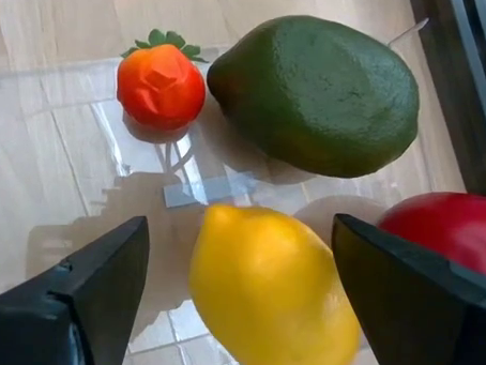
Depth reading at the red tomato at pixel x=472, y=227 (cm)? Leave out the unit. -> 9.8
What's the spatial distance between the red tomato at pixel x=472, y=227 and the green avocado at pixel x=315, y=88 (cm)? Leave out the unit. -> 6.1
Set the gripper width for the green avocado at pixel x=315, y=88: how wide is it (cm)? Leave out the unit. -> 5.0
